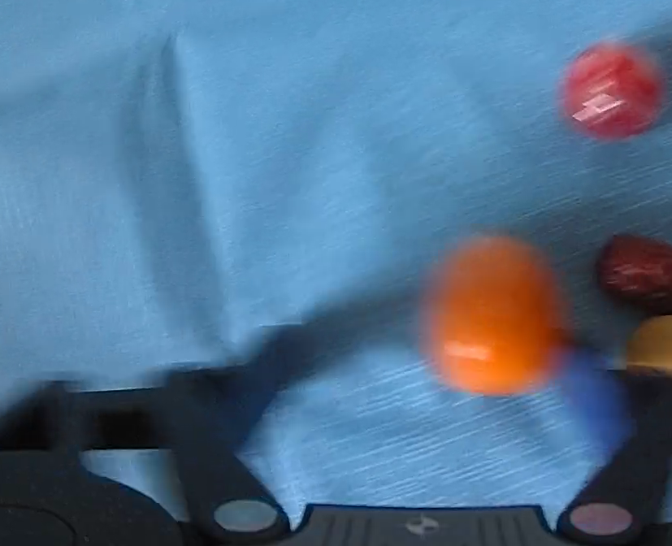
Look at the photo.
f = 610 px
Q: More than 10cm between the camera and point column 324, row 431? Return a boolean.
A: true
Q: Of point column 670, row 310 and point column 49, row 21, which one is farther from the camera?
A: Point column 49, row 21 is farther.
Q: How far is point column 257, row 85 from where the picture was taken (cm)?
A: It's 18.4cm away.
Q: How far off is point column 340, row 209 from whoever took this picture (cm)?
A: Somewhere near 17.4cm.
